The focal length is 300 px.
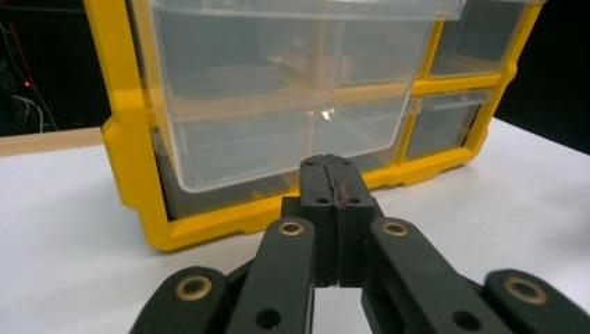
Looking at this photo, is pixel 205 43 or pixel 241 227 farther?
pixel 241 227

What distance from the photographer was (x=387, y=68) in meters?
0.25

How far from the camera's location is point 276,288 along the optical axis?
0.06 m

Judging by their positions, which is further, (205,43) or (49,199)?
(49,199)

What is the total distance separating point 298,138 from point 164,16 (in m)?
0.12

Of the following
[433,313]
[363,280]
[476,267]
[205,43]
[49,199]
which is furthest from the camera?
[49,199]

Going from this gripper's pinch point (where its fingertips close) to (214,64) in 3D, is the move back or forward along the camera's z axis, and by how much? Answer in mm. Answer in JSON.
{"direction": "forward", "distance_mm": 60}

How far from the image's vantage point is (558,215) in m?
0.33

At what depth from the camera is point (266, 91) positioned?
201 mm

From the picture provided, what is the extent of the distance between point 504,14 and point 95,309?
420 mm

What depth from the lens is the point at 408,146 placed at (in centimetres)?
33.1

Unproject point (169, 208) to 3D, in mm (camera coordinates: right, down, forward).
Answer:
(-95, 31, 227)

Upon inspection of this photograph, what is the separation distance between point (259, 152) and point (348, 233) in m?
0.15

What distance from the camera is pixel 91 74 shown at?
4.828ft

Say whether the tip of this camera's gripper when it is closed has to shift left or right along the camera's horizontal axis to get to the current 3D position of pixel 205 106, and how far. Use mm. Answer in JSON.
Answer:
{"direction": "left", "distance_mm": 65}

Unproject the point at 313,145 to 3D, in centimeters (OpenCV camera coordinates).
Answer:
(1.5, -1.8, 25.0)

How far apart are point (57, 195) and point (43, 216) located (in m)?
0.03

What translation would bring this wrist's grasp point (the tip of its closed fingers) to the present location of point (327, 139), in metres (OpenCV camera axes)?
(0.018, -0.030, 0.141)

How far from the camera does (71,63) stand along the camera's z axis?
1.44 m

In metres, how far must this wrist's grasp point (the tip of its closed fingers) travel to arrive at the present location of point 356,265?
0.04

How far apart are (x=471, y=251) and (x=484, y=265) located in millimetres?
16

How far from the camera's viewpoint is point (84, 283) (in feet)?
0.69

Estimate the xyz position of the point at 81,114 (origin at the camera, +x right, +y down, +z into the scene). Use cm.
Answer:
(-111.2, -27.3, 155.8)

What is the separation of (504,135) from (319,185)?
52.9 centimetres

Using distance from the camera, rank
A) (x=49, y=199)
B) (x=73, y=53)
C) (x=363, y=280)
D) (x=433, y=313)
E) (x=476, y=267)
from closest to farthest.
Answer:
(x=433, y=313) → (x=363, y=280) → (x=476, y=267) → (x=49, y=199) → (x=73, y=53)

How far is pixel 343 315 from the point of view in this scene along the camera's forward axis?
20.8 centimetres

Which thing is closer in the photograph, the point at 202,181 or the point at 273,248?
the point at 273,248
